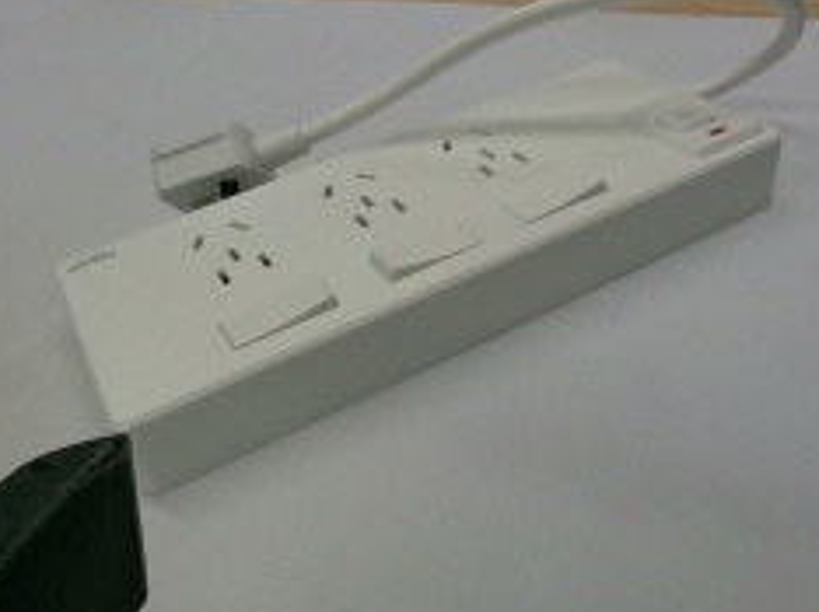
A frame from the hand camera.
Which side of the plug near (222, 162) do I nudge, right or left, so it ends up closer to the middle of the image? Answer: left
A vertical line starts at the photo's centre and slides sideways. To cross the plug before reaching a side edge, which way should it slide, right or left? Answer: left
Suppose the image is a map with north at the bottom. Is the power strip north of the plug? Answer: yes
